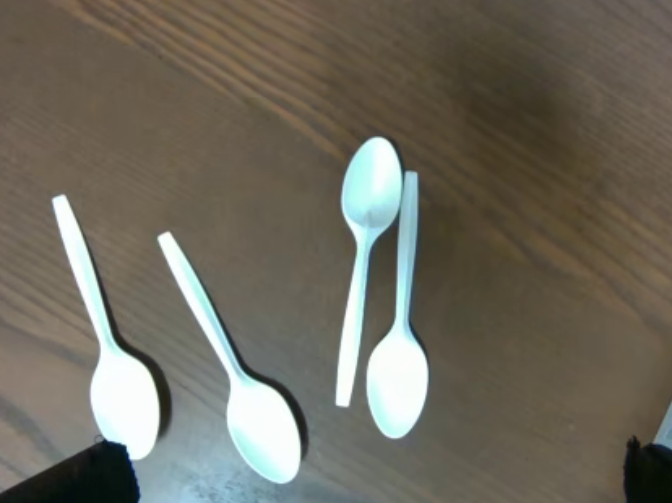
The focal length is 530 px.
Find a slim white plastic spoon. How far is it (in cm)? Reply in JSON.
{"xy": [372, 189], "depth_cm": 33.2}
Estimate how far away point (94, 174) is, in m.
0.330
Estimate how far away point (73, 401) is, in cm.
31.5
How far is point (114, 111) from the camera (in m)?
0.336
